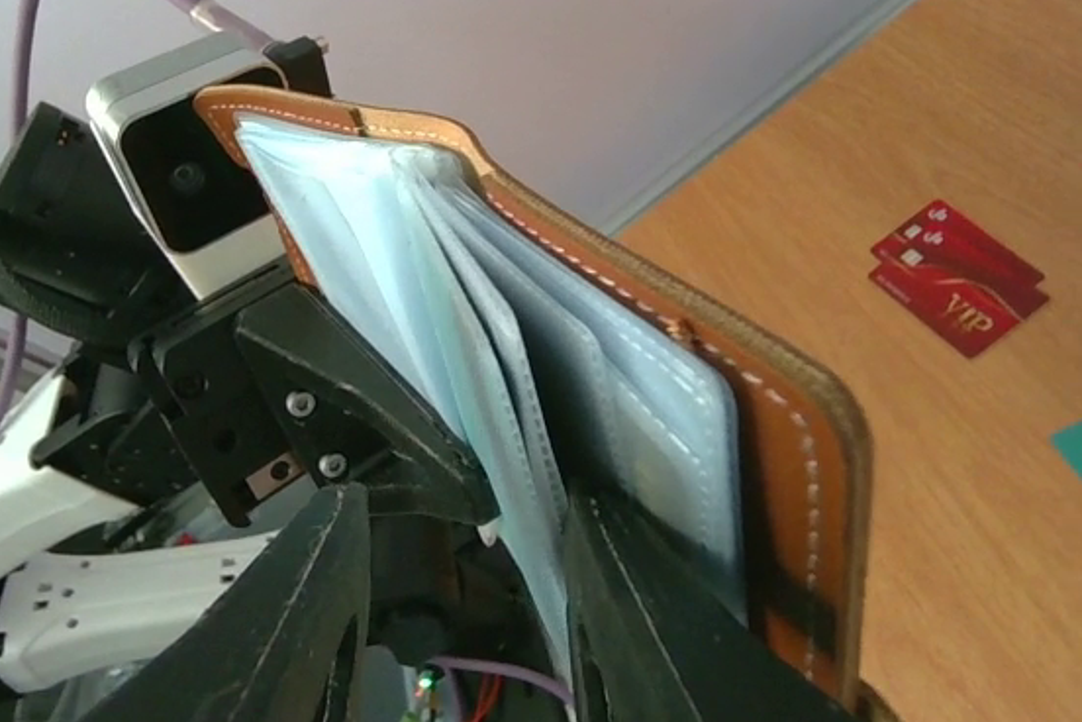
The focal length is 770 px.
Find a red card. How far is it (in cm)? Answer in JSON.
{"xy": [957, 307], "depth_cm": 45.2}
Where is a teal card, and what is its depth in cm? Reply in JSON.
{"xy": [1075, 442], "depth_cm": 38.2}
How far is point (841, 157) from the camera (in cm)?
56.0
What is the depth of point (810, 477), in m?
0.08
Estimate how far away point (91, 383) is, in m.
0.32
